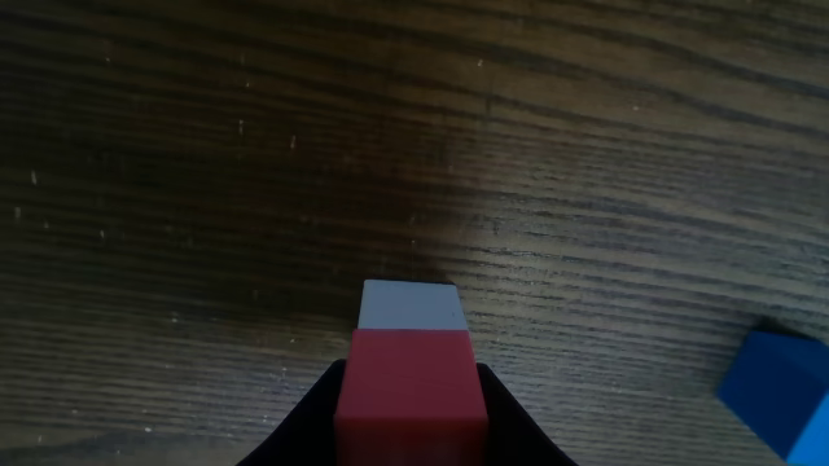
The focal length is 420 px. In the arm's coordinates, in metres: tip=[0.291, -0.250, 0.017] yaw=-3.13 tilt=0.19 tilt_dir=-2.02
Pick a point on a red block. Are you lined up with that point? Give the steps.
Red block: at (413, 376)
Spot straight below the gripper: (401, 328)
Gap right in the image ~ 0.000 m
Gap up in the image ~ 0.013 m (measured in the arm's xy plane; from this camera angle, the point appears below the landing spot)
Image right, in the arm's axes = (cos(yaw), sin(yaw)) = (cos(-3.13), sin(-3.13)) = (-1.000, -0.012)
Image up, in the arm's axes = (-sin(yaw), cos(yaw)) = (0.012, -1.000)
Move = gap right * image right + gap up * image up = 0.000 * (-1.000, -0.012) + 0.013 * (0.012, -1.000) = (0.000, -0.013) m
New position = tip + move = (0.291, -0.250) + (0.000, -0.013) = (0.291, -0.263) m
Distance to move = sqrt(0.000**2 + (-0.013)**2) = 0.013 m
Lined up (within 0.02 m)? 0.013 < 0.02, so yes
